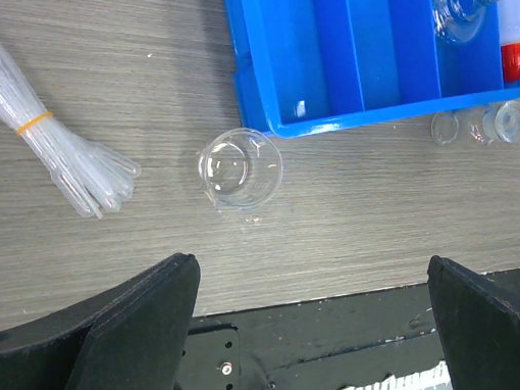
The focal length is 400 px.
- If a printer prints this photo starting from its top edge, which of the red nozzle at <518, 68> or the white squeeze bottle at <518, 8> gets printed first?
- The white squeeze bottle
- Is the claim 'the white squeeze bottle at <518, 8> is not on the left side of the photo' correct?
- Yes
